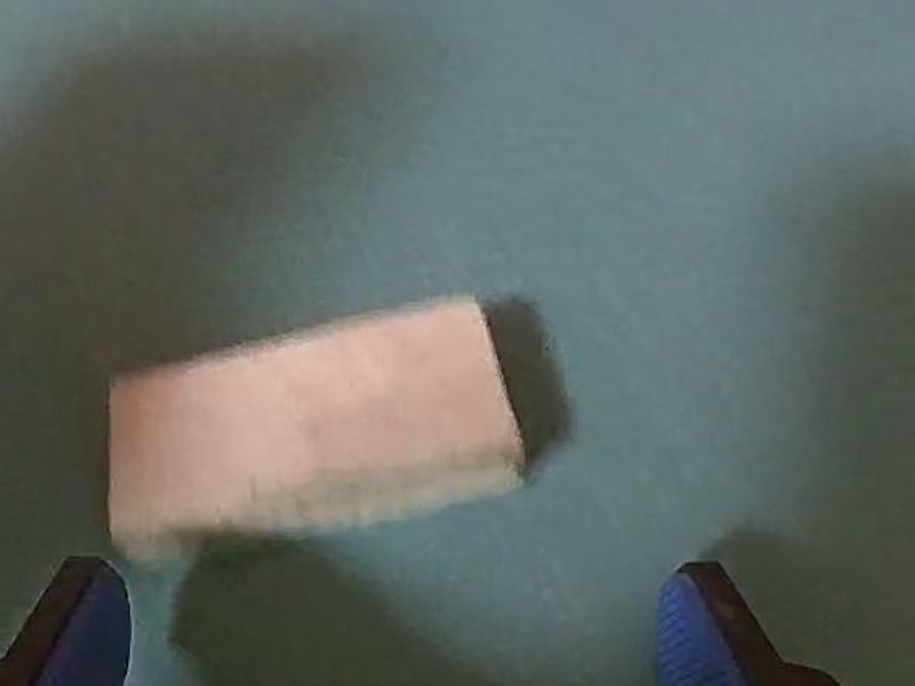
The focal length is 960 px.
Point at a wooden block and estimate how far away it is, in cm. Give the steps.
Location: (380, 415)
Edge pixels: (111, 483), (504, 385)
Size in the image = √((504 - 111)² + (483 - 385)²) = 405 px
True size ≈ 5.9 cm
Depth = focal length · true size / size in the image = 960 · 5.9 / 405 = 14.0 cm
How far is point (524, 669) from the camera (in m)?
0.122
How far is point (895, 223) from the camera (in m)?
0.162
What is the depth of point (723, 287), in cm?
15.8
